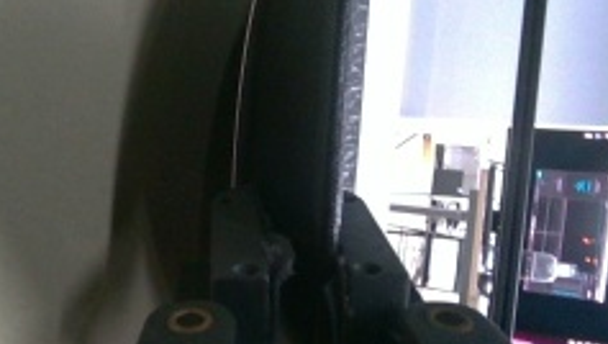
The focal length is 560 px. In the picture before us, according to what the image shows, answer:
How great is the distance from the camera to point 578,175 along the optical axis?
182.5cm

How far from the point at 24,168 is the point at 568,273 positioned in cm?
196.4

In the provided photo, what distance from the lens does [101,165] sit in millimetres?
118

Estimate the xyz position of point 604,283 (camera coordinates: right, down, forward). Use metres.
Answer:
(0.934, 0.354, 1.857)

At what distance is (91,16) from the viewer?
0.11m

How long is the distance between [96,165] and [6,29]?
0.115 feet

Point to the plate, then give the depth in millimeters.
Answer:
(309, 86), 95 millimeters

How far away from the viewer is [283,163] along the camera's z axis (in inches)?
4.27

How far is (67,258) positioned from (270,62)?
0.06 m

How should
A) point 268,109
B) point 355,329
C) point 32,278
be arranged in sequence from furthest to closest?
point 268,109 → point 32,278 → point 355,329

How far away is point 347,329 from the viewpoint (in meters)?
0.08

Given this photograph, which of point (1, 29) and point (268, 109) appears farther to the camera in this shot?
point (268, 109)

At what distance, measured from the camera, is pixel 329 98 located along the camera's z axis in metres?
0.09

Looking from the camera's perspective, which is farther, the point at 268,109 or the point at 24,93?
the point at 268,109

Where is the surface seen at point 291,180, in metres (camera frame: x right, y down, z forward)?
(-0.003, 0.002, 0.102)

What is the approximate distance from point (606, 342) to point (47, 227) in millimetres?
2102

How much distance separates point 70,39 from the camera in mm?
106

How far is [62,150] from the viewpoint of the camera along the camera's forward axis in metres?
0.11
